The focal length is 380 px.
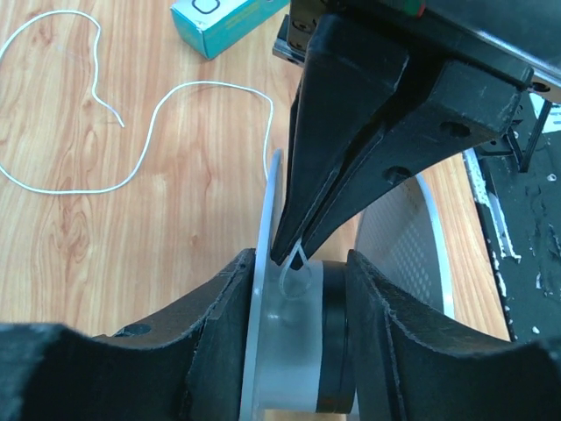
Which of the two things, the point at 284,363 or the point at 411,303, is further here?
the point at 284,363

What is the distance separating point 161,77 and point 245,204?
17.0 cm

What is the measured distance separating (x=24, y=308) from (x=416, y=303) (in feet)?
1.089

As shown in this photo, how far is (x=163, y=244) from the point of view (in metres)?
0.335

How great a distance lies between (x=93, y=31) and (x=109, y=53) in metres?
0.038

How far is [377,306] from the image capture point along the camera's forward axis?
92 mm

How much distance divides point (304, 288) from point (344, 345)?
32 millimetres

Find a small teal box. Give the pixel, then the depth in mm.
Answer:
[220, 22], 380 mm

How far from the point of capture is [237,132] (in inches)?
14.85

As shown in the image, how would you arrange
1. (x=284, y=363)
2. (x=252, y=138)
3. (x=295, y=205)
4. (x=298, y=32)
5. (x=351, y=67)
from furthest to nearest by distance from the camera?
1. (x=252, y=138)
2. (x=284, y=363)
3. (x=295, y=205)
4. (x=298, y=32)
5. (x=351, y=67)

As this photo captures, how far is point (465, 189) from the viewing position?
354 mm

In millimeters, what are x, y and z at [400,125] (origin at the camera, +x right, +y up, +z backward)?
(33, 23, -102)

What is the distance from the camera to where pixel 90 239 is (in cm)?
33.7

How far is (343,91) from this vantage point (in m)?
0.095

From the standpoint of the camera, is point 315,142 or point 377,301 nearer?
point 377,301

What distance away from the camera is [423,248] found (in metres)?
0.143

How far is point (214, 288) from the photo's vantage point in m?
0.104

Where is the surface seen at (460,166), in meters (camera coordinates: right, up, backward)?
(0.179, 0.044, -0.364)
